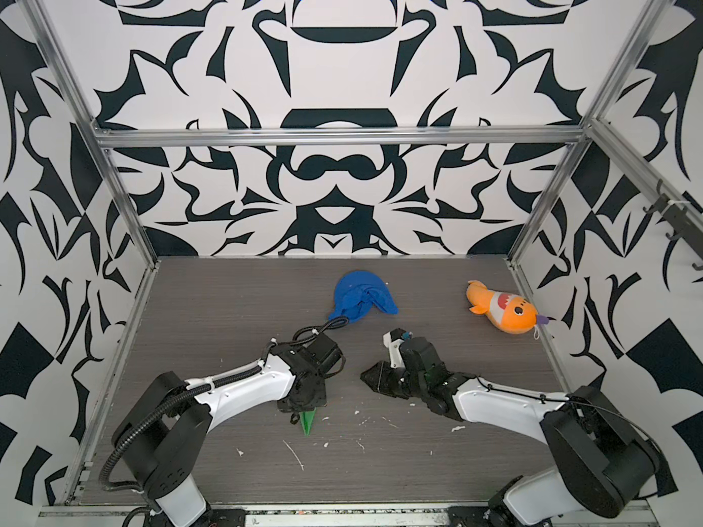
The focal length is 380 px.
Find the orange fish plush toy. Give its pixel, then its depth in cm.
(512, 313), 99.8 cm
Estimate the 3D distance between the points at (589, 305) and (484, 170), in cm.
44.1
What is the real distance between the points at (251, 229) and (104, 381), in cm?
59.3
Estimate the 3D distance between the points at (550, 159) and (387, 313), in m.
0.60
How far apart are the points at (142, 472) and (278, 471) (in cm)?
44.2
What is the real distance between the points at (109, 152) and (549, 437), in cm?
111.4
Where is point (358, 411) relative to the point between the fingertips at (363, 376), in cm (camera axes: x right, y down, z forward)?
-1.2, 8.4, 0.8
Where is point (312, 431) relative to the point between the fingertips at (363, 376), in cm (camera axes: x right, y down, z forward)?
-12.0, 11.5, -4.4
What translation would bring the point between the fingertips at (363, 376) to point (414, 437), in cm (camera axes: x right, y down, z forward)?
11.2, 13.1, -3.1
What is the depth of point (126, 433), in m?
0.47
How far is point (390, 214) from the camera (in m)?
1.17
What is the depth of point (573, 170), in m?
1.02
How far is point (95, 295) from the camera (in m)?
1.00
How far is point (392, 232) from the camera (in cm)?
122.6
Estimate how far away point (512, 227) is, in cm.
120.5
